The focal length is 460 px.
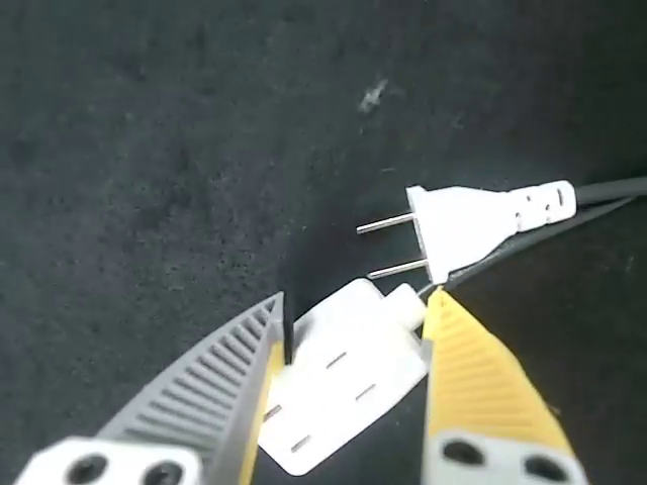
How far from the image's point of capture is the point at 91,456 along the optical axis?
0.227 ft

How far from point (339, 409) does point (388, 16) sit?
0.322ft

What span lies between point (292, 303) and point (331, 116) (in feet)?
0.17

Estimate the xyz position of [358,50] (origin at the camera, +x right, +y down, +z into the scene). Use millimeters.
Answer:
(11, -46, 113)

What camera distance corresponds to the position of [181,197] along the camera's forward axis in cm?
12.5

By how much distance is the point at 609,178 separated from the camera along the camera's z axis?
0.12m

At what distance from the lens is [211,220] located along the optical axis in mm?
126

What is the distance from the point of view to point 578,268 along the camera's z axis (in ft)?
0.41

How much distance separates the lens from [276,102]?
11.7 centimetres

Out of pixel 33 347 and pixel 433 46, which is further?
pixel 33 347

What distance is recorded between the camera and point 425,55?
113mm

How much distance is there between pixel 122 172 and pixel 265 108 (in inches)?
1.67

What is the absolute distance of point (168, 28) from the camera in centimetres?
11.4

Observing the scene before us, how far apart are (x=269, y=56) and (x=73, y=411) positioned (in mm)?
123

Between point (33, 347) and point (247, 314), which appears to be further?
point (33, 347)

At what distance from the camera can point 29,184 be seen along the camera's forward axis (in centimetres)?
12.7

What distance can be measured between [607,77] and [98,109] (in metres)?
0.13

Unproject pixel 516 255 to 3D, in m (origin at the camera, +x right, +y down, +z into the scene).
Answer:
(0.055, 0.005, 0.125)

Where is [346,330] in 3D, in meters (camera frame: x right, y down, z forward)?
(0.008, 0.024, 0.115)
